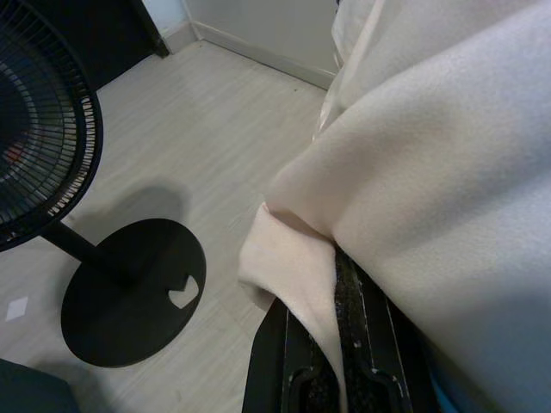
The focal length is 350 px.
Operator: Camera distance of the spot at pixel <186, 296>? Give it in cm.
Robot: It's about 71.5 cm away.
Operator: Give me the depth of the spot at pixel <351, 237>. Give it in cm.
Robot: It's 7.1 cm away.
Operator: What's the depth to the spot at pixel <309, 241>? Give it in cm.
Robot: 8.2 cm or so.
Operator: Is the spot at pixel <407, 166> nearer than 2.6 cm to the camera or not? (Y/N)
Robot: N
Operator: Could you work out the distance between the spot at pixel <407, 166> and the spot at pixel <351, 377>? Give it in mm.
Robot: Looks like 38 mm.
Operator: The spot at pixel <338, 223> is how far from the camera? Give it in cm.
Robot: Looks like 7.6 cm.
